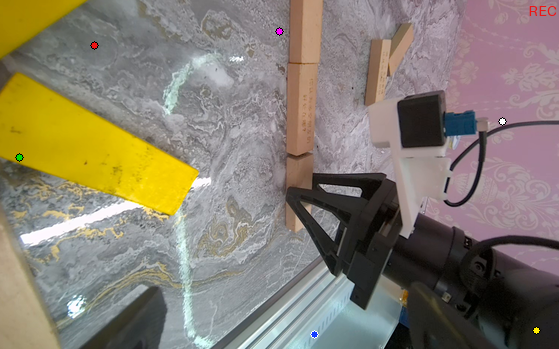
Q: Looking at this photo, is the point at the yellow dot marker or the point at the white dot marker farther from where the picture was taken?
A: point at the white dot marker
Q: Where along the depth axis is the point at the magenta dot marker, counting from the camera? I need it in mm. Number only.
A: 190
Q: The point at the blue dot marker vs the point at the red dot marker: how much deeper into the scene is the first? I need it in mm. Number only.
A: 290
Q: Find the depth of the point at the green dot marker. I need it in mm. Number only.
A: 101
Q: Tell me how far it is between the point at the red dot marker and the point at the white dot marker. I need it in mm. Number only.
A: 791
